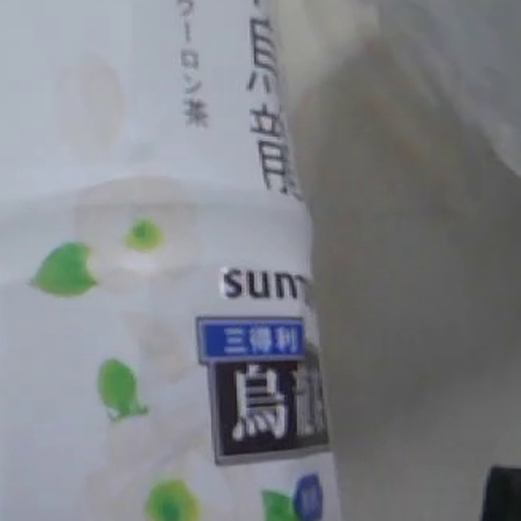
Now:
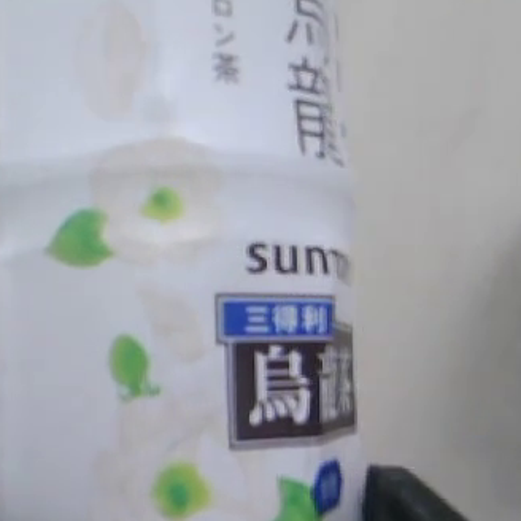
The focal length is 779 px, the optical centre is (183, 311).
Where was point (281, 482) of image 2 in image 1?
moved
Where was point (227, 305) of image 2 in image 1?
moved
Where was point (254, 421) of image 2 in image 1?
moved
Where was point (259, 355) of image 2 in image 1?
moved
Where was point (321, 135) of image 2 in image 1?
moved
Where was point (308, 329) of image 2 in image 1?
moved
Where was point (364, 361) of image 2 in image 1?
hidden
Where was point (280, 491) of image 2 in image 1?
moved
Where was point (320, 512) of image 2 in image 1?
moved
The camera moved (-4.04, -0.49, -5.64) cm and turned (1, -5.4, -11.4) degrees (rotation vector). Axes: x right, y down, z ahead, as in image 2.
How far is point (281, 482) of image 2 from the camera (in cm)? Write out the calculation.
Same point in image 1: it moved, so can't triangulate
Depth ≈ 9.8 cm
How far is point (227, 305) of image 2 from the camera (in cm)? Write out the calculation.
Same point in image 1: it moved, so can't triangulate
Depth ≈ 9.8 cm
